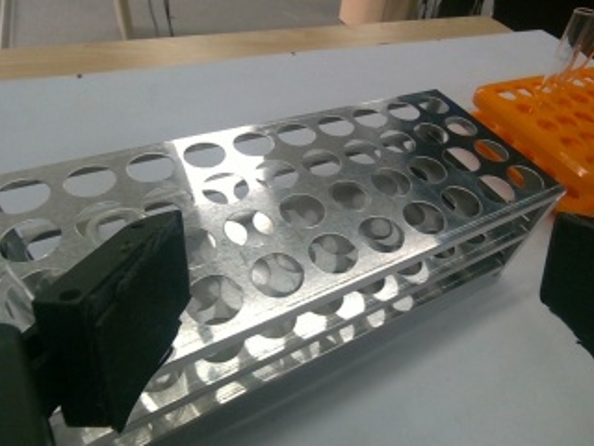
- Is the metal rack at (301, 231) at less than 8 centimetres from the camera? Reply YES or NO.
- NO.
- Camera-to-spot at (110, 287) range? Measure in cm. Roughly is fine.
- 7 centimetres.
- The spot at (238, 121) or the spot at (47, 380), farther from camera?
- The spot at (238, 121).
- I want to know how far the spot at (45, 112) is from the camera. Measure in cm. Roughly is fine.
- 31 centimetres.
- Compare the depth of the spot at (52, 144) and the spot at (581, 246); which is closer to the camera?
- The spot at (581, 246).
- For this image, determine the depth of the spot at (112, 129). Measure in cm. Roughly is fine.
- 31 centimetres.
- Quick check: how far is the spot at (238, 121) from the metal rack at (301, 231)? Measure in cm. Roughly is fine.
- 20 centimetres.
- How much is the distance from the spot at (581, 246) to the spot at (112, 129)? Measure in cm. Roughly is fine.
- 31 centimetres.
